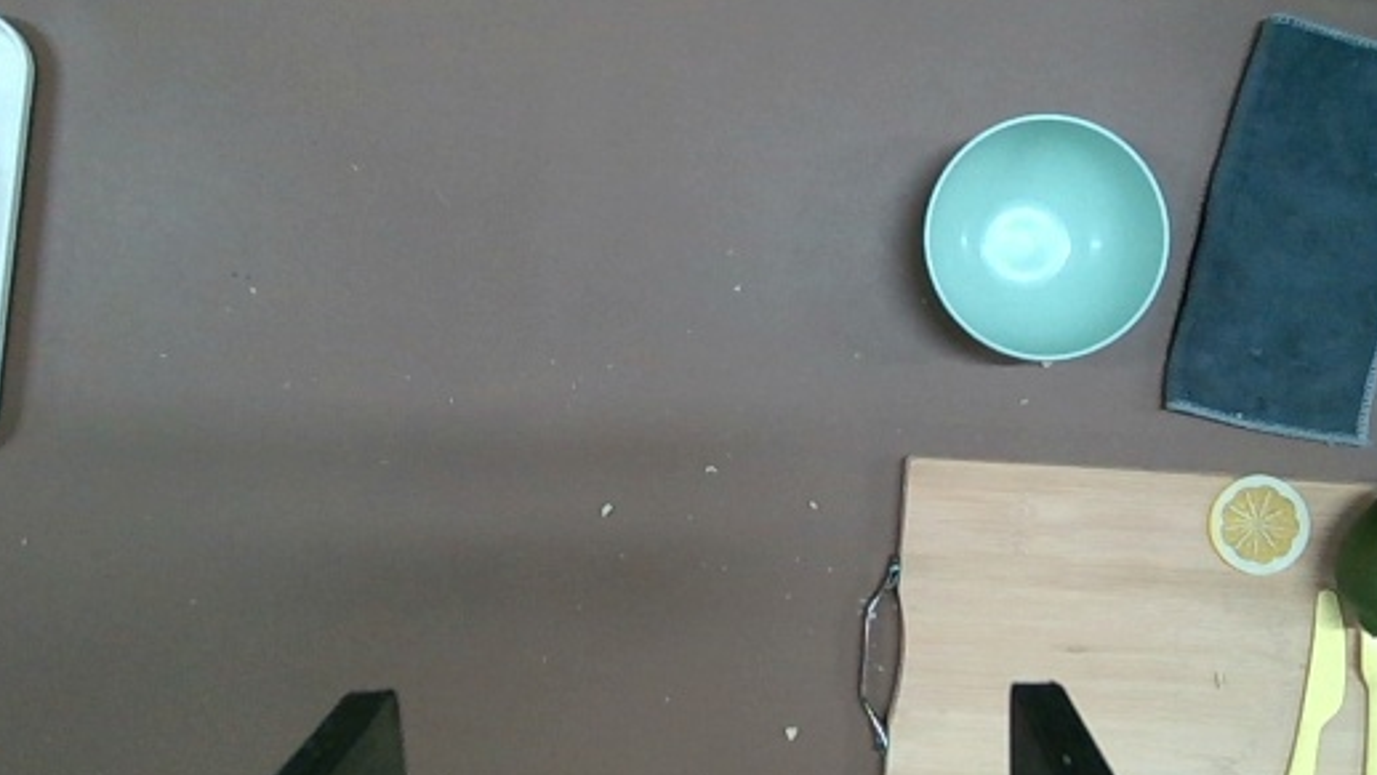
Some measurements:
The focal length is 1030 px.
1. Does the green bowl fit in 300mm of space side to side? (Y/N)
Y.
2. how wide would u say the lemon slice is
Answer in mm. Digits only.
58
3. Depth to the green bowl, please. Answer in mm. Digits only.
594
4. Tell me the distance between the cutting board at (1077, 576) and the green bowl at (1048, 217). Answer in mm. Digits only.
211
